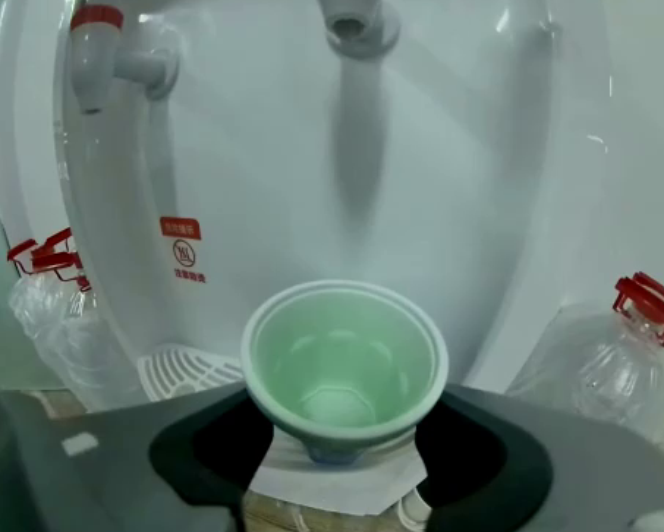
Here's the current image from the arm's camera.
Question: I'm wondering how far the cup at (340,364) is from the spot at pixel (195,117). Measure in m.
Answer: 0.144 m.

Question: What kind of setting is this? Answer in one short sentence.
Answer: It is an indoor spot right in front of a white water dispenser.

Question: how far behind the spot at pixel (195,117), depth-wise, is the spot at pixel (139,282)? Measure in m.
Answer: 0.050 m.

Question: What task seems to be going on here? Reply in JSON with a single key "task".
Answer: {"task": "holding a green cup with a gripper at a water dispenser, probably to fill it"}

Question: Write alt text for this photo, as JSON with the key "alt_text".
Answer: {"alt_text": "A gripper with black fingers around a pale green cup in front of a white water dispenser, with clear plastic bottles with red handles on both sides"}

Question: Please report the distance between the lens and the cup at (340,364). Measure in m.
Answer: 0.098 m.

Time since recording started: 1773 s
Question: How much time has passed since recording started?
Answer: 1773 seconds

